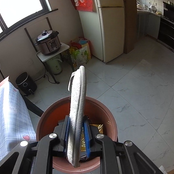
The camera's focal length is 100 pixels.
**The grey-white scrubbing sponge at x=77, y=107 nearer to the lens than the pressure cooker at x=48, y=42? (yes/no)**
Yes.

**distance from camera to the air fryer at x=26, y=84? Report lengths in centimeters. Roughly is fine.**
That's 112 centimeters.

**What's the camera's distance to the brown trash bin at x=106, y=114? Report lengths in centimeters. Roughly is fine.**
Its depth is about 28 centimeters.

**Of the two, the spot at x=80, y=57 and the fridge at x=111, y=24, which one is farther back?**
The spot at x=80, y=57 sits farther back.

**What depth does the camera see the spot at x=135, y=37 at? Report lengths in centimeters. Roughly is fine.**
Somewhere near 142 centimeters.

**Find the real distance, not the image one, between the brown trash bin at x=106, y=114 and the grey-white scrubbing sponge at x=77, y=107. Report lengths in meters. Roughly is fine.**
Roughly 0.21 meters.

